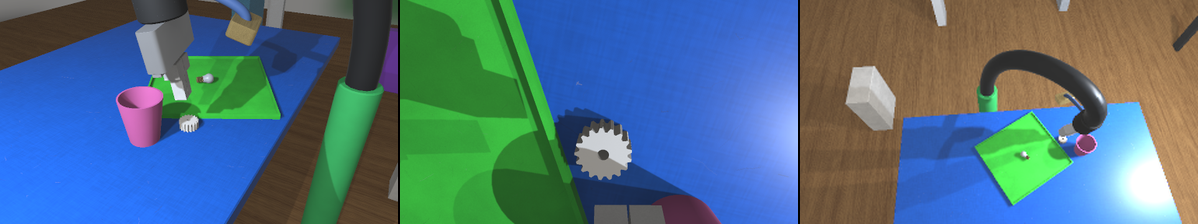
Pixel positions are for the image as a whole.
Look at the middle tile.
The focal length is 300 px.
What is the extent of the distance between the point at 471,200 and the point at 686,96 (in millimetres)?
163

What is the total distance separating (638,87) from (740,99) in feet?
0.204

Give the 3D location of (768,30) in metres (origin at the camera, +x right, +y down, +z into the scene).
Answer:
(0.095, -0.046, 0.170)

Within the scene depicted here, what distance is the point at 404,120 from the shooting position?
19.6 cm

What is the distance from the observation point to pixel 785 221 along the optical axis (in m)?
0.210

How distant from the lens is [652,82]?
0.599ft

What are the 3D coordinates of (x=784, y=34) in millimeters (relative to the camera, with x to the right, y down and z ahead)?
(104, -44, 170)

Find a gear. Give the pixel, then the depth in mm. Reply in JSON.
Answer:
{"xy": [606, 141], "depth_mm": 180}

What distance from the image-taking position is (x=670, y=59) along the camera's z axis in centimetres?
17.8

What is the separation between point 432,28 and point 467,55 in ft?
0.080

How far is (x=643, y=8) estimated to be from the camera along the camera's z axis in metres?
0.169

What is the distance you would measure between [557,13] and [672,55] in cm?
7.1

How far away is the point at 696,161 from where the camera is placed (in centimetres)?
19.8

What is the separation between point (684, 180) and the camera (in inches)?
8.02

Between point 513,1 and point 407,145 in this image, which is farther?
point 407,145

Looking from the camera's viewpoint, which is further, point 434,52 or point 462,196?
point 462,196

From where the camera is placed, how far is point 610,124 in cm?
18.5

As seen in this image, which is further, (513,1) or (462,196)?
(462,196)
